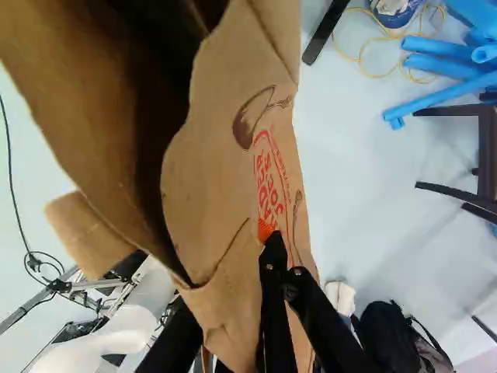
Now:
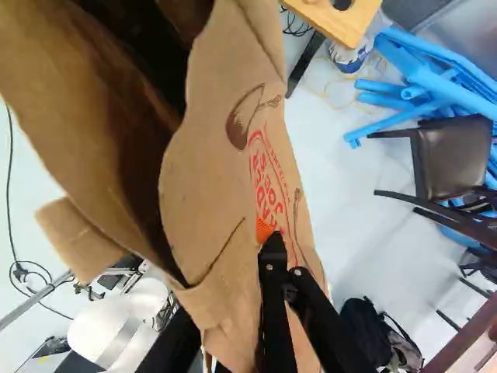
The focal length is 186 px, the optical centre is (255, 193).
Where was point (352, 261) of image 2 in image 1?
[380, 262]
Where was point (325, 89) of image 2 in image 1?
[361, 51]
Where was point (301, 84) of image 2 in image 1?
[329, 44]
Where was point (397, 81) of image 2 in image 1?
[456, 40]
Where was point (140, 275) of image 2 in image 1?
[134, 285]
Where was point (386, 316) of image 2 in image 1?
[414, 321]
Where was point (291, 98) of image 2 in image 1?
[315, 64]
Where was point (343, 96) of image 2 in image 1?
[384, 61]
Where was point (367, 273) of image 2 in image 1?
[397, 275]
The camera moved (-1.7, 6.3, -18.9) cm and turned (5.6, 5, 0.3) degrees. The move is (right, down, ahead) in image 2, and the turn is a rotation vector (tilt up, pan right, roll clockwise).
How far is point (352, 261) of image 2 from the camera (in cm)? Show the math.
In image 1: (380, 262)
Lens distortion: small
Without the rotation = (380, 262) rotated by (-5.6, -5, -0.3) degrees = (363, 279)
Disparity in y = 279 - 261 = 18 px
Pixels from centre = 279 - 193 = 86 px
Depth = (focal length × move down - pixels from centre × move ahead) / disparity = (186 × 6.3 - 86 × (-18.9)) / 18 = (1171.8 - (-1625.4)) / 18 = 2797.2 / 18 = 155.4 cm
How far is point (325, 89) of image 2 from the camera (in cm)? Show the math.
In image 1: (361, 51)
Lens distortion: small
Without the rotation = (361, 51) rotated by (-5.6, -5, -0.3) degrees = (334, 82)
Disparity in x = 334 - 325 = 9 px, too small to triangulate
Depth by eye ≈ 123.2 cm
